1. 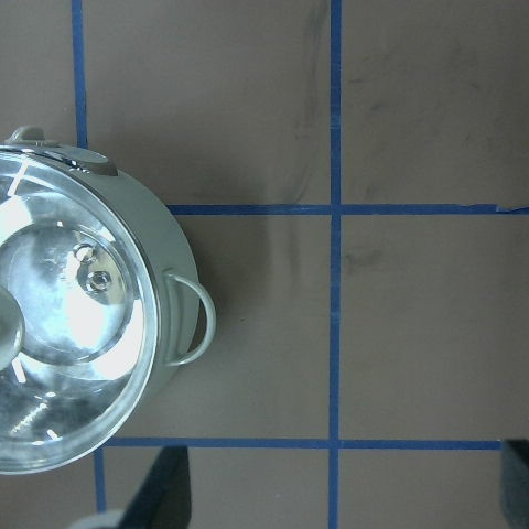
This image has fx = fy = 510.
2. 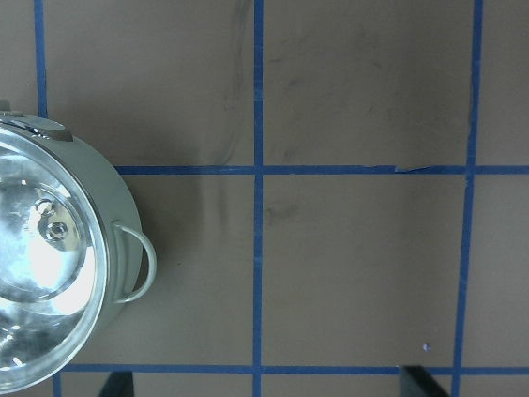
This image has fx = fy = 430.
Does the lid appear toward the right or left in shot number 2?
left

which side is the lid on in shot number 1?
left

